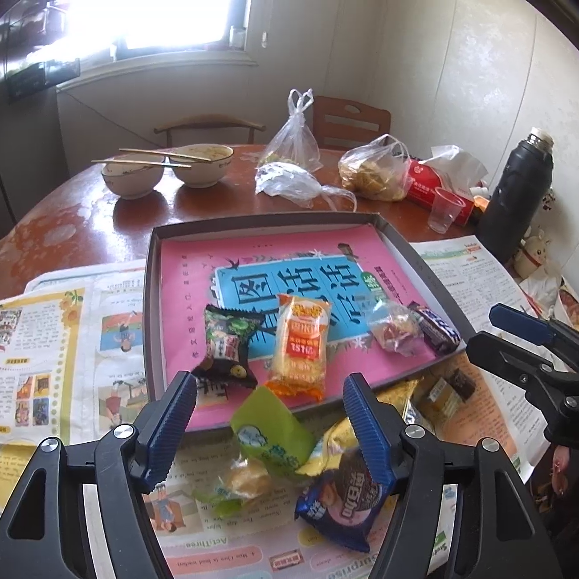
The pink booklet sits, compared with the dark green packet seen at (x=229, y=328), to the right in the photo.
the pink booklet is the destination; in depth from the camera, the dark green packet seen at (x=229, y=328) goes farther
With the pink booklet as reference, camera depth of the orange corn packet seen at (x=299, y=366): closer.
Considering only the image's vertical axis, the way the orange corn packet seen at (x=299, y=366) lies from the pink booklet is down.
